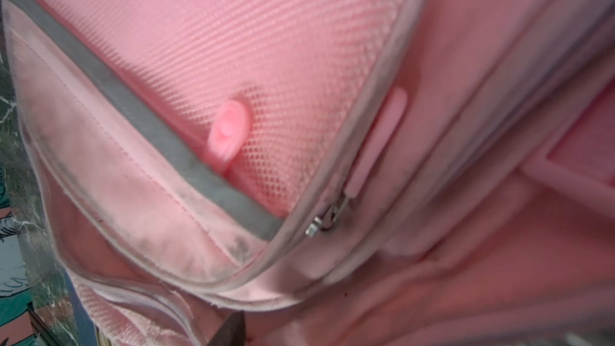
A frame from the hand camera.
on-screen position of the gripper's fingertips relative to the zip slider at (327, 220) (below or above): below
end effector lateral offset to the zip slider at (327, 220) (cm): 0.9 to the right
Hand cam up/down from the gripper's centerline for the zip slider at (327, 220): up
